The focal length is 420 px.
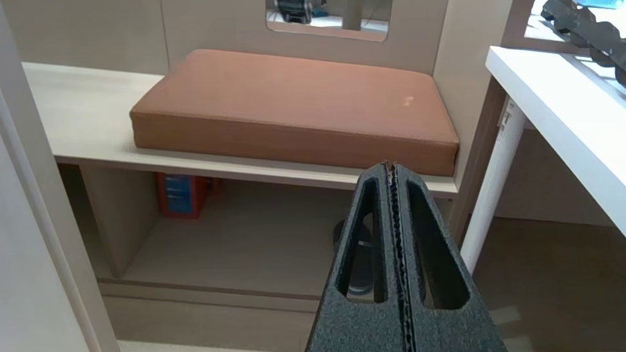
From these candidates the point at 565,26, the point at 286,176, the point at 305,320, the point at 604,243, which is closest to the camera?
the point at 565,26

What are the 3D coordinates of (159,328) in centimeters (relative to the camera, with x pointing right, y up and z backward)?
(-36.8, -36.9, -101.6)

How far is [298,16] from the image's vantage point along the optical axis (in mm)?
1178

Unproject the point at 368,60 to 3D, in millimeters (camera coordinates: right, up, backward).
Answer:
(163, 330, -1206)

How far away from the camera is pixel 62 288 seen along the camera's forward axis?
68.5cm

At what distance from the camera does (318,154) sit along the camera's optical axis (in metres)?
0.883

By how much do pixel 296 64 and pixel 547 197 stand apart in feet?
3.184

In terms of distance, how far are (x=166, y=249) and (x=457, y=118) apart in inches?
32.49

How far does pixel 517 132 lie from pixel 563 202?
3.023 feet

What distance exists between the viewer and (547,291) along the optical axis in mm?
1149

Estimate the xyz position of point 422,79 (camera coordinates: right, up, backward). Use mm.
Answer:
(300, 260, -1126)

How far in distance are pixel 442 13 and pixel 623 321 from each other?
38.89 inches

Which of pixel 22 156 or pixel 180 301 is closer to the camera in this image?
pixel 22 156

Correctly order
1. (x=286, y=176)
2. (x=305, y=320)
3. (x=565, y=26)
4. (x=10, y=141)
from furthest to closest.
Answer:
(x=305, y=320)
(x=286, y=176)
(x=565, y=26)
(x=10, y=141)

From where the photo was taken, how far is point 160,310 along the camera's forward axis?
1.056 metres

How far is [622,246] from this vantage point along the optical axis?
1331 millimetres

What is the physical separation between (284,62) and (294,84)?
15.8cm

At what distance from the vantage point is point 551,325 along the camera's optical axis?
3.429ft

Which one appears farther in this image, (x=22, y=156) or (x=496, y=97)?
(x=496, y=97)

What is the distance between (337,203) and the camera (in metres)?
1.323

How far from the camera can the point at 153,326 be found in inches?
40.09

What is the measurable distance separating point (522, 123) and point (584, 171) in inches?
11.98

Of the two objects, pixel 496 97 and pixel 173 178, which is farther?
pixel 173 178
